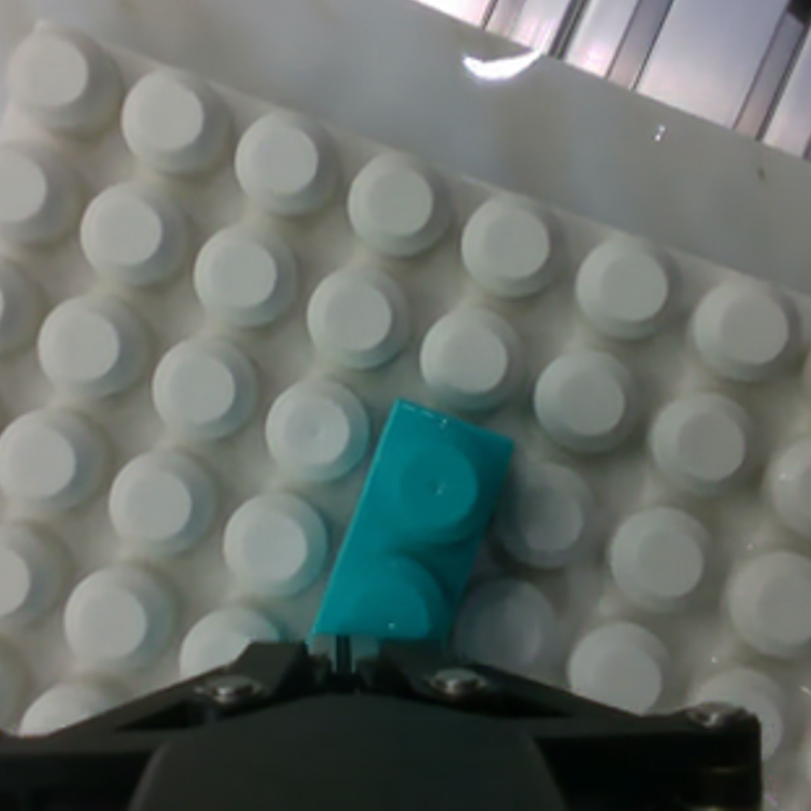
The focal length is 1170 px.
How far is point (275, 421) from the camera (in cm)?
30.9
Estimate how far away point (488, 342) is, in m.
0.305
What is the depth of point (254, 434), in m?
0.317
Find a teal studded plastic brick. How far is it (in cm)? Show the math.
Location: (442, 457)
Endpoints: (355, 515), (473, 557)
Span in pixels = √((473 − 355)² + (557 − 515)²) = 125 px
Real span ≈ 3.0 cm
Depth = focal length × real span ÷ span in pixels = 1170 × 3.0 ÷ 125 = 28.1 cm
